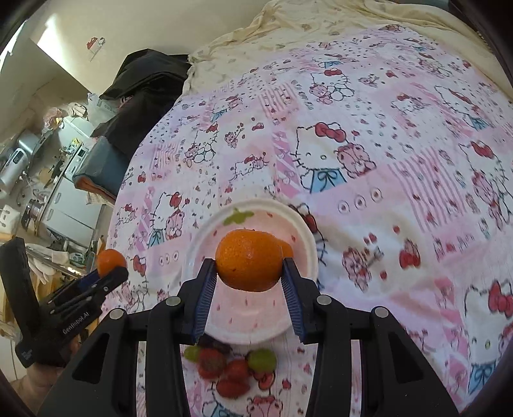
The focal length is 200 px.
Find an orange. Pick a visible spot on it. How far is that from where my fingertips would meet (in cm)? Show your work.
Where the fingertips would meet: pixel (250, 267), depth ≈ 12.9 cm
Orange: pixel (248, 257), depth ≈ 11.0 cm
Forward = object depth − fingertip depth = 11.0 − 12.9 = -1.9 cm
Right of the fingertips ≈ -0.1 cm
Down from the fingertips ≈ -1.2 cm
Straight-line distance = √(forward² + right² + down²) = √((-1.9)² + (-0.1)² + (-1.2)²) = 2.2 cm
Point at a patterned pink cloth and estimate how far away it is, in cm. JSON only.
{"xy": [383, 138], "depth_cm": 22.0}
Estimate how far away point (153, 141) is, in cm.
51.5
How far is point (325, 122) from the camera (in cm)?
28.8
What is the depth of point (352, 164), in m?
0.233
